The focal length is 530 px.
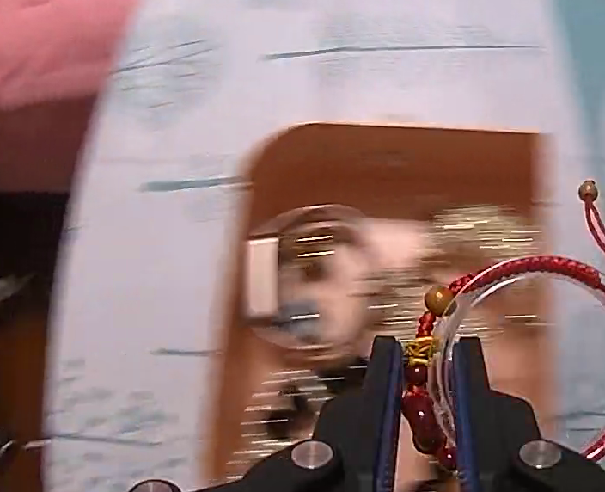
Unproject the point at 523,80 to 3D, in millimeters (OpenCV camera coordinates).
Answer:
(125, -96, 276)

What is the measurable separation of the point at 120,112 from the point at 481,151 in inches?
8.74

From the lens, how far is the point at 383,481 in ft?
0.26

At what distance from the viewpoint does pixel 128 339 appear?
0.26 m

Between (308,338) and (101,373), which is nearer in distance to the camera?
(308,338)

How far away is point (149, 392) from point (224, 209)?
10.1cm

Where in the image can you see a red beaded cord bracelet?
(546,339)

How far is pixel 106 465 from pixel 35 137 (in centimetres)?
57.6

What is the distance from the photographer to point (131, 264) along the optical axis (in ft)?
0.90

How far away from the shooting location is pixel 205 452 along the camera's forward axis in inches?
7.54

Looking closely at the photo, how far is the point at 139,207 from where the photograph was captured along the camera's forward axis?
0.29 meters

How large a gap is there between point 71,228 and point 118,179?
0.04m

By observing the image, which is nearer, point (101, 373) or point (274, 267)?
point (274, 267)

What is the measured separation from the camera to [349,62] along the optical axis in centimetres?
30.0

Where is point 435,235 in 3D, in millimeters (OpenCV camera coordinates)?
(61, -5, 237)

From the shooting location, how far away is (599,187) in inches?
9.58

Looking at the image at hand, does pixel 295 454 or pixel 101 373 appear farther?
pixel 101 373

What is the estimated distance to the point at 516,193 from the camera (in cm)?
23.2

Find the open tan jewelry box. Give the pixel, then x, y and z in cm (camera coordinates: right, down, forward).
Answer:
(392,158), at (4.1, -4.0, 23.8)
